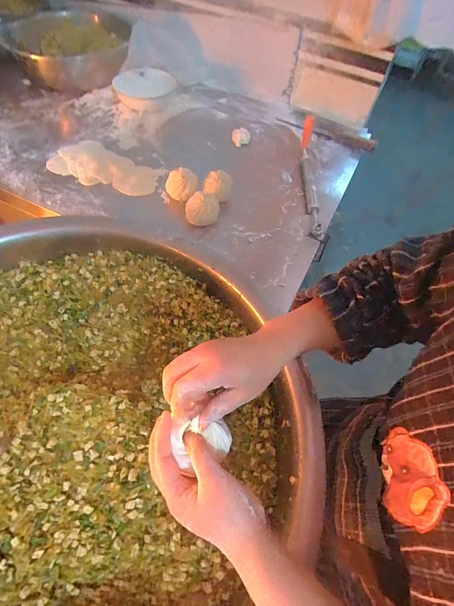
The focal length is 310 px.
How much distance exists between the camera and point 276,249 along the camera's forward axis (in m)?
0.657

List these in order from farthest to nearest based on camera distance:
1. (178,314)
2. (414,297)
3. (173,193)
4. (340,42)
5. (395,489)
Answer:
(340,42), (173,193), (178,314), (414,297), (395,489)

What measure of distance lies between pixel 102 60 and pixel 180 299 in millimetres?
863

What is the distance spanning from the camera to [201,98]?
1.037 meters

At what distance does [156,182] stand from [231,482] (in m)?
0.680

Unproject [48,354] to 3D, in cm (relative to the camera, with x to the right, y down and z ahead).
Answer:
(-29.6, 8.6, 51.2)

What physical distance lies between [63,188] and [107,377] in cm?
46.8

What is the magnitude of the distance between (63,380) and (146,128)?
725 mm

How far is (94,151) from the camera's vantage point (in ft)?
2.612

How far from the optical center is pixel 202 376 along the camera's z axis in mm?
292

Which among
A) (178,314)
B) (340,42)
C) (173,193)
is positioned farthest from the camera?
(340,42)

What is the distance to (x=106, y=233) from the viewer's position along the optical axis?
23.51 inches

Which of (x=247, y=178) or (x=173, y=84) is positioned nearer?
(x=247, y=178)

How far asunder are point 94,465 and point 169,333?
0.231 metres

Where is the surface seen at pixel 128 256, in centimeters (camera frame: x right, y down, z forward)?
(-19.5, -9.1, 60.9)

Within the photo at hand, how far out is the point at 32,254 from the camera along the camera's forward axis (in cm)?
59.9

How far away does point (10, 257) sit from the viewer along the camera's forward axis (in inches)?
23.02

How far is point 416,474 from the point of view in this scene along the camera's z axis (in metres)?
0.247

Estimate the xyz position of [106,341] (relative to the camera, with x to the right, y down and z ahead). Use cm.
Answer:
(-22.4, 7.2, 57.4)

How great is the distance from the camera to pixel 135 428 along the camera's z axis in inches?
17.16

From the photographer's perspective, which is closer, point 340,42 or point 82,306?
point 82,306

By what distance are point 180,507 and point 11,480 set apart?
282mm

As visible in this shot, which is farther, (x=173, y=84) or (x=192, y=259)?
(x=173, y=84)
